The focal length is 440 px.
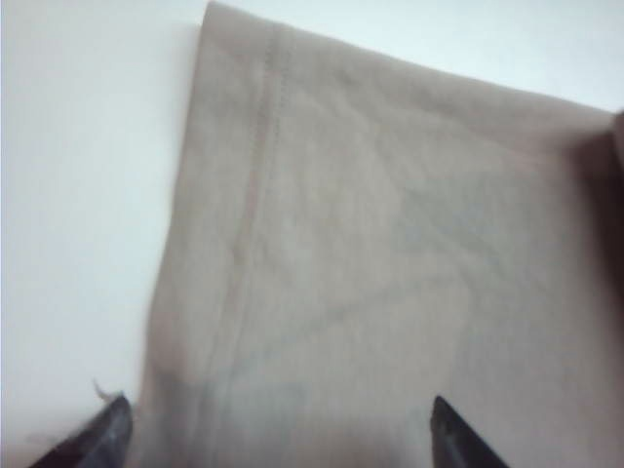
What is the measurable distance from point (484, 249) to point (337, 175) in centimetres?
5.4

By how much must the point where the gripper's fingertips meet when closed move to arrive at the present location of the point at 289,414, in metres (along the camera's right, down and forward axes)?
(0.000, 0.013, 0.032)

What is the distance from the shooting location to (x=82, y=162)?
0.126 metres

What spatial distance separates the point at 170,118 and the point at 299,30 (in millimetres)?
50

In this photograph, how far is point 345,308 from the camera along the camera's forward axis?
13.4 centimetres

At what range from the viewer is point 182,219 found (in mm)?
128

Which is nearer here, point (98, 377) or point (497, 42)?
point (98, 377)

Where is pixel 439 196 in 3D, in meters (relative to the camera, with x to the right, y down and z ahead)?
(0.039, -0.013, 0.145)

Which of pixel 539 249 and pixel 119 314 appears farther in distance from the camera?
pixel 539 249

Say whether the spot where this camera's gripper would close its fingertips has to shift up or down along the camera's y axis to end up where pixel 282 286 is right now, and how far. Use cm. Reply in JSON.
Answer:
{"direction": "up", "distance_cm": 2.3}

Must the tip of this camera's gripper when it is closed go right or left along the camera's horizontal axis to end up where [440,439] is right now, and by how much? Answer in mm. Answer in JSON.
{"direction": "right", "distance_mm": 34}

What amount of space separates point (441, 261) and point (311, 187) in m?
0.048

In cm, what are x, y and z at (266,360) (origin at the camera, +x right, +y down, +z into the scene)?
(-1.5, 3.6, 12.8)

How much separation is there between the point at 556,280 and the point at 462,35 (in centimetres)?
9.0

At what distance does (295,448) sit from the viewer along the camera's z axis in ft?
0.413

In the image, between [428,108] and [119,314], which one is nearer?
[119,314]

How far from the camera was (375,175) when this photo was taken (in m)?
0.141

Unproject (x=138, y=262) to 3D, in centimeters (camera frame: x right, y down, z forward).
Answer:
(-5.1, 0.8, 12.5)

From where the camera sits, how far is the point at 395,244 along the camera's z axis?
0.458 feet

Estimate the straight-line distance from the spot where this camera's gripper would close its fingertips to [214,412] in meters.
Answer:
0.036

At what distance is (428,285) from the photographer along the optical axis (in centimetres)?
14.0

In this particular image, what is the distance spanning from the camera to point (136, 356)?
12.1 centimetres

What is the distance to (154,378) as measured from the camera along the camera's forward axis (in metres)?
0.121

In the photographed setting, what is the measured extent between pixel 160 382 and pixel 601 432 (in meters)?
0.139

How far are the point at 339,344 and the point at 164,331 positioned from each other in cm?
5.0
